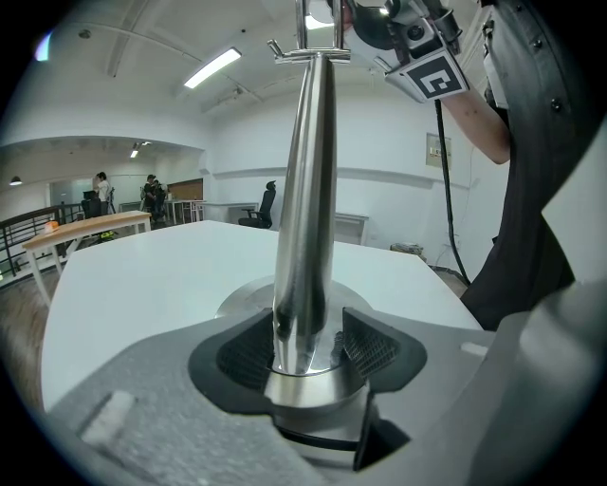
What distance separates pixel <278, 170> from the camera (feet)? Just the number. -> 8.7
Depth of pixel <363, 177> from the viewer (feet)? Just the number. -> 7.0
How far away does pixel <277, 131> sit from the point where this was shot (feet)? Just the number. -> 7.8
